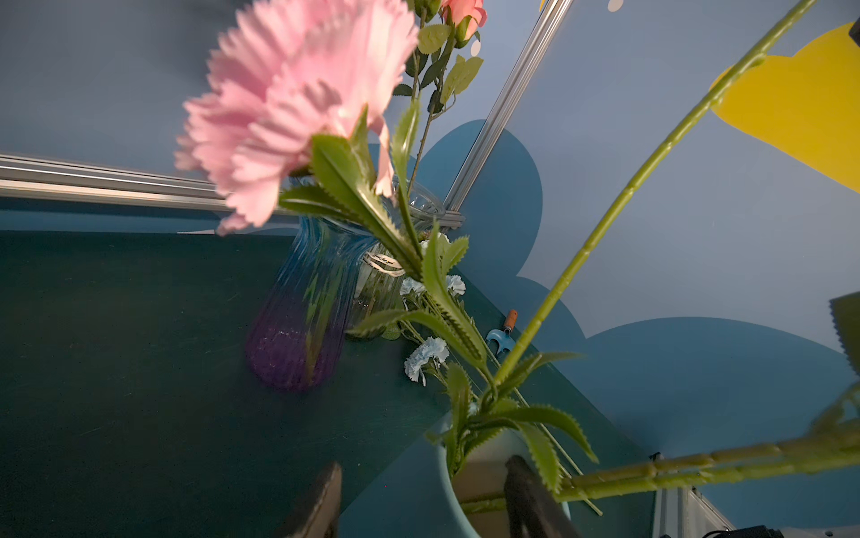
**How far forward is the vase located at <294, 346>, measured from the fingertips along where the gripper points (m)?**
0.184 metres

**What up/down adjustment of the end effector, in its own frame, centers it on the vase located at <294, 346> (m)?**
0.098 metres down

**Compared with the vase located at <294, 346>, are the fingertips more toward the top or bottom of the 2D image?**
bottom

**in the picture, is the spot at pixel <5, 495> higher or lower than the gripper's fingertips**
lower

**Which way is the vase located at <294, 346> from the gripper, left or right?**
left

